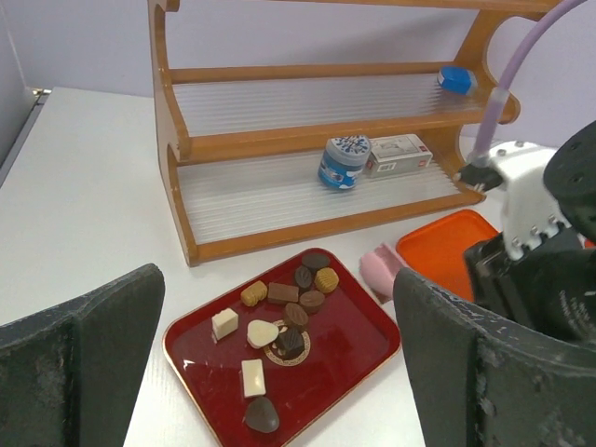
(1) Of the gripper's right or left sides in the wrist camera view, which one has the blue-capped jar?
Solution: right
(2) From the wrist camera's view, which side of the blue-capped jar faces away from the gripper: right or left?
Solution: right
